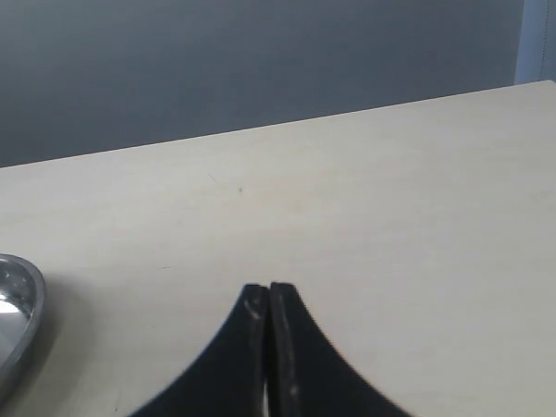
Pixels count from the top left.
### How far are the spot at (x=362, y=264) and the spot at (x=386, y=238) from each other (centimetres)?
4 centimetres

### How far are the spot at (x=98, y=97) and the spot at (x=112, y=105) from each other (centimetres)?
3 centimetres

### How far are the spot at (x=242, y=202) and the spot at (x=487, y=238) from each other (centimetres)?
23 centimetres

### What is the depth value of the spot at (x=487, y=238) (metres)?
0.38 metres

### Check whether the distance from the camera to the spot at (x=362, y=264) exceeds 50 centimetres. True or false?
false

